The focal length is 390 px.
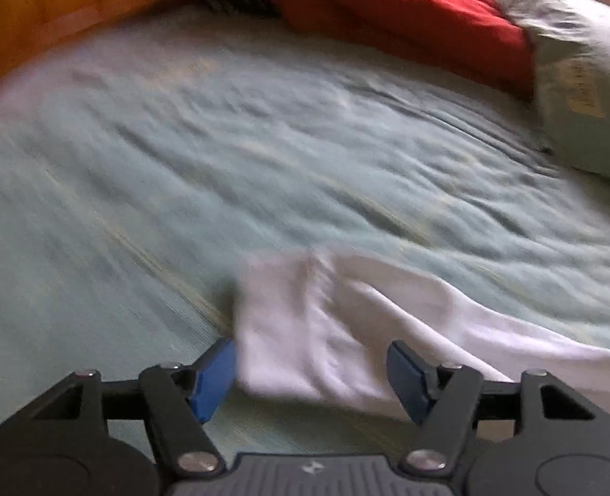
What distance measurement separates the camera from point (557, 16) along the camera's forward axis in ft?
1.718

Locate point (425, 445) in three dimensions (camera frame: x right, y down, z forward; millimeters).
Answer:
(22, 36, 62)

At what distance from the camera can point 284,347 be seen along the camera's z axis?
196 millimetres

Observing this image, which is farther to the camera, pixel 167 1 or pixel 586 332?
pixel 167 1

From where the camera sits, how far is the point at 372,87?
479mm

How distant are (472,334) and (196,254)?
0.179 metres

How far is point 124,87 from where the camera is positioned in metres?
0.426

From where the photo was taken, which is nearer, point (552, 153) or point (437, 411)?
point (437, 411)

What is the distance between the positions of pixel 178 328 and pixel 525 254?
26.9cm

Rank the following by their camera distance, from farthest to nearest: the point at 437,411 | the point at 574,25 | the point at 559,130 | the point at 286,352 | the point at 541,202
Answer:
1. the point at 574,25
2. the point at 559,130
3. the point at 541,202
4. the point at 286,352
5. the point at 437,411

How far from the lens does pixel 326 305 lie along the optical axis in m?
0.215

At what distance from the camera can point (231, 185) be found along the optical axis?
0.986 ft

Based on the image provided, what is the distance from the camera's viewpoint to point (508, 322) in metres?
0.213

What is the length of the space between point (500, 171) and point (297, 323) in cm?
29.4

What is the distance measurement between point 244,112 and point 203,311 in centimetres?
25.0

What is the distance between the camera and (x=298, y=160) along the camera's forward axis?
1.095 feet

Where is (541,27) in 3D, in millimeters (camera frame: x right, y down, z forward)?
(410, -388, 505)

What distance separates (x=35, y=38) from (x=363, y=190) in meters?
0.625

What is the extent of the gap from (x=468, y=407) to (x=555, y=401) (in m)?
0.024

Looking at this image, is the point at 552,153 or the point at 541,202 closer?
the point at 541,202

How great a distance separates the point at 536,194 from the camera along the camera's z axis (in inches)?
13.90

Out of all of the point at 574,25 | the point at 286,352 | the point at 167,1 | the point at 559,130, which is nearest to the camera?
the point at 286,352

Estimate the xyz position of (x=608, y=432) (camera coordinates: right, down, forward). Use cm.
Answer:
(5.8, 3.5, 5.1)
